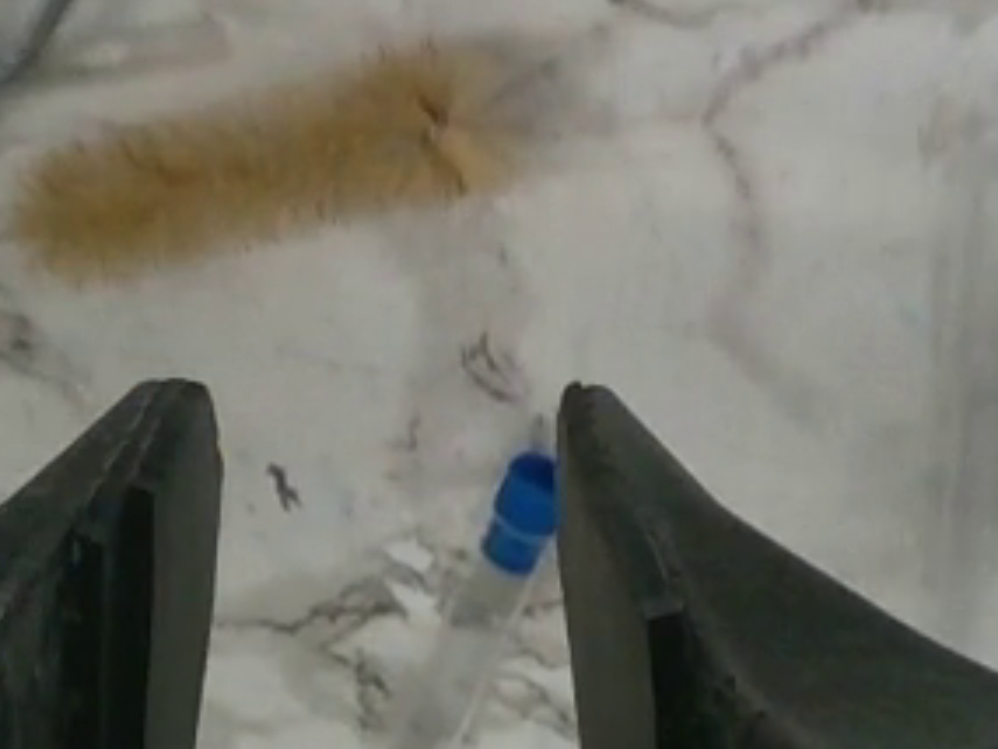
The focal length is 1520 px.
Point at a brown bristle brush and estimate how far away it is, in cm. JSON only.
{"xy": [358, 145], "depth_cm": 25.4}
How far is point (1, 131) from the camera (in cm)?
26.8
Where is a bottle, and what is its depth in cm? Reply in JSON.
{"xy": [442, 698], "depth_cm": 28.7}
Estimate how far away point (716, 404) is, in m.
0.255
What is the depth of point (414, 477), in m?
0.273
